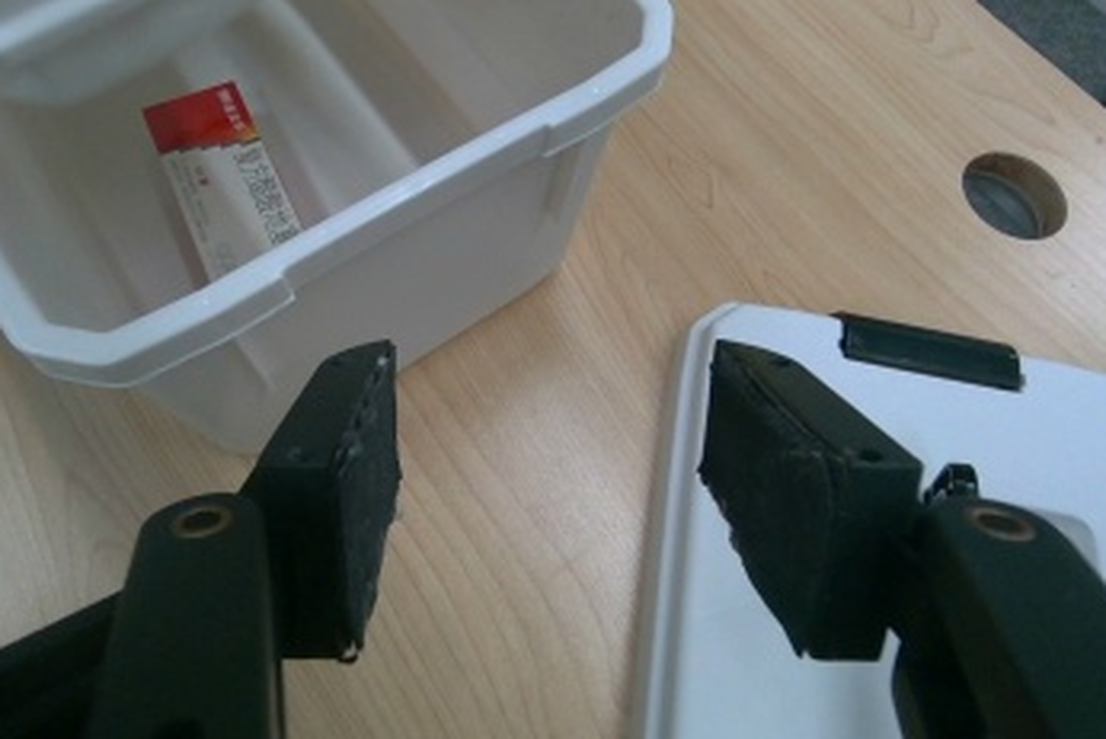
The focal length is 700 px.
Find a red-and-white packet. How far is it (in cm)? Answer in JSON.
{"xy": [225, 171], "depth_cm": 27.5}
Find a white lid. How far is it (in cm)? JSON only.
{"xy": [1066, 436], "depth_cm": 25.4}
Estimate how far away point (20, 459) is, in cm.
25.6
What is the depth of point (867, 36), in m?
0.365
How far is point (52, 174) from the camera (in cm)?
30.0
